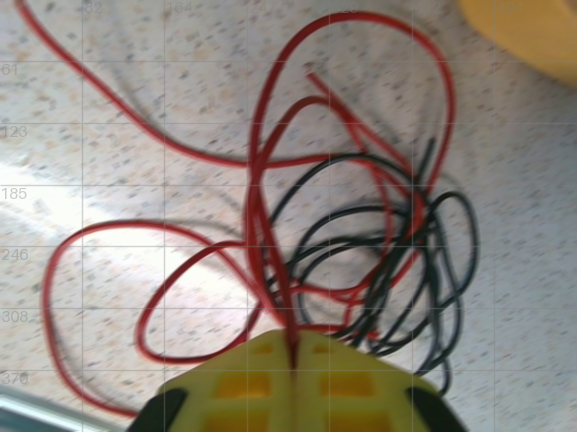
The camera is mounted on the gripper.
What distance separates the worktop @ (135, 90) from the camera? 16 cm
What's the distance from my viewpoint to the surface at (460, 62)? 18 cm
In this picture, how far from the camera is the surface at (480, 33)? 17 cm
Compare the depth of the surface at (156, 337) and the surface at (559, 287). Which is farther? The surface at (559, 287)
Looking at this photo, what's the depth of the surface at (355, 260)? 20 cm
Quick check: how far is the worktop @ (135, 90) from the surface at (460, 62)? 16 cm
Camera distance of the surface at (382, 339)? 22 cm
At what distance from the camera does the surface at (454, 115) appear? 18 cm
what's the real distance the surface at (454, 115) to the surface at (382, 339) 14 cm
